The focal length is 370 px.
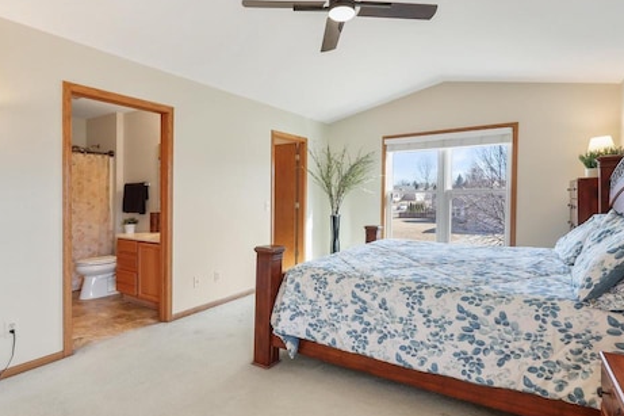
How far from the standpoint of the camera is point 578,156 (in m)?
4.13

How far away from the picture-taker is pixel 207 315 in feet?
12.4

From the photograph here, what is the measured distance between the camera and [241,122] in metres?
4.38

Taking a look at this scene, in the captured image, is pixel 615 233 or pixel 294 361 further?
pixel 294 361

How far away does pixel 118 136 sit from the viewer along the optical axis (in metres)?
5.04

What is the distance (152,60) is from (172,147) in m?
0.78

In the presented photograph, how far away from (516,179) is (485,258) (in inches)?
76.2

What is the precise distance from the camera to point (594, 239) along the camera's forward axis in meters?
2.28

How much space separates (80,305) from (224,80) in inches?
115

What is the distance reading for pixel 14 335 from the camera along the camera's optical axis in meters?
2.55

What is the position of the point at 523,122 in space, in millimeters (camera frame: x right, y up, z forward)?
(2535, 1025, 4422)

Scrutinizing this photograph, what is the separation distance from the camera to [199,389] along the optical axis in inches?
92.4

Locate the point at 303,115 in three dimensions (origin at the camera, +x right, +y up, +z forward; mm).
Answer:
(-121, 1355, 5420)

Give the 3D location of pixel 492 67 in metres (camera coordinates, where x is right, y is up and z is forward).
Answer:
(1.96, 1.54, 4.01)

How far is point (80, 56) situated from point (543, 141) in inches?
187

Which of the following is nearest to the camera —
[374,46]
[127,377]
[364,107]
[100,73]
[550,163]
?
[127,377]

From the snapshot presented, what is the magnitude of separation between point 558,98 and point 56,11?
4866 mm

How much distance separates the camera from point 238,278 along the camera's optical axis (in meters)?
4.43

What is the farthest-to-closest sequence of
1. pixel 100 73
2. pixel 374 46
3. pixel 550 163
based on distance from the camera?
1. pixel 550 163
2. pixel 374 46
3. pixel 100 73

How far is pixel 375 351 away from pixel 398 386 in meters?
0.38

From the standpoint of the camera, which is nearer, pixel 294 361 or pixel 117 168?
pixel 294 361

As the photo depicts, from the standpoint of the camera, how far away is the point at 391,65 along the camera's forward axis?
407 centimetres
